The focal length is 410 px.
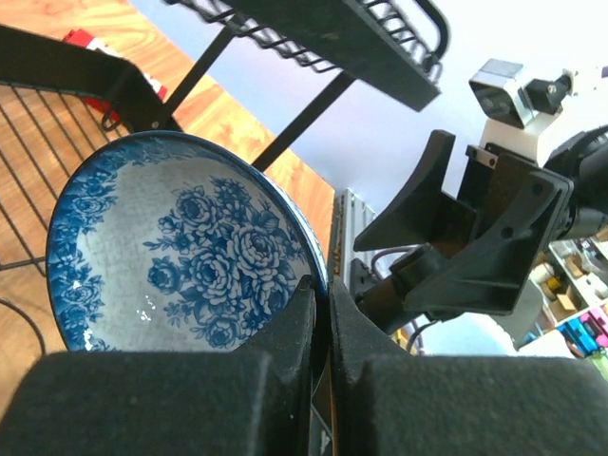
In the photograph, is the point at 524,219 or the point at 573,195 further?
the point at 573,195

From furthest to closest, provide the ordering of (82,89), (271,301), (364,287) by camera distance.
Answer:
(364,287), (82,89), (271,301)

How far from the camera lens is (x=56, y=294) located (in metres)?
0.17

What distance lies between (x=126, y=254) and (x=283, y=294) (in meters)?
0.07

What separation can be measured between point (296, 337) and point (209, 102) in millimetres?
557

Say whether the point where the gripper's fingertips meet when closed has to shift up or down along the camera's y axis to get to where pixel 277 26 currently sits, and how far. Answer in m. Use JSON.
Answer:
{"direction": "up", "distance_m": 0.072}

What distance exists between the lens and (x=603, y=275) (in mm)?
3674

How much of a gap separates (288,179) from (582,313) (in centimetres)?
402.5

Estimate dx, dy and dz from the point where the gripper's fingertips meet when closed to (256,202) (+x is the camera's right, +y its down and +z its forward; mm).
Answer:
(-27, -30, 22)

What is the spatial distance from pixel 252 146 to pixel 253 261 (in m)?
0.44

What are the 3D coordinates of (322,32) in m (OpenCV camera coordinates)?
(0.005, -0.055, 0.116)

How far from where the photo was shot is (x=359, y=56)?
14.1 centimetres

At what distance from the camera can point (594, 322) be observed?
3504 mm

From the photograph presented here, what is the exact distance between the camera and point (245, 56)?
669 mm

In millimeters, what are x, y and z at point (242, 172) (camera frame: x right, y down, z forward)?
(-21, -19, 143)

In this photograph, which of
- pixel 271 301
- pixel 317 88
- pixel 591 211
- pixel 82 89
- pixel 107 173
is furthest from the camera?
pixel 317 88

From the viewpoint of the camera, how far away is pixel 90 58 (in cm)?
34.4

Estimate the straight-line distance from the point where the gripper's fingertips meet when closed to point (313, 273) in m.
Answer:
0.02

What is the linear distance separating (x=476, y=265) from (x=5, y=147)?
1.137 feet

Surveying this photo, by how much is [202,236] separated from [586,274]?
14.918ft

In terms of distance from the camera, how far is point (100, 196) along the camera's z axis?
0.17 m

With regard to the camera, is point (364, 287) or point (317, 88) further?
point (317, 88)

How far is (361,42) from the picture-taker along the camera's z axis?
0.436 feet

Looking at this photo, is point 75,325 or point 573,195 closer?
point 75,325

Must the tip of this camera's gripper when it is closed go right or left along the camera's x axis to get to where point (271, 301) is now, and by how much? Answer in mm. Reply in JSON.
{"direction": "left", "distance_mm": 21}

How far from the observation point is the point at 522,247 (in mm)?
269

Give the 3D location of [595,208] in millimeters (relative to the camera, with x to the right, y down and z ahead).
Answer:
(223, -15, 300)
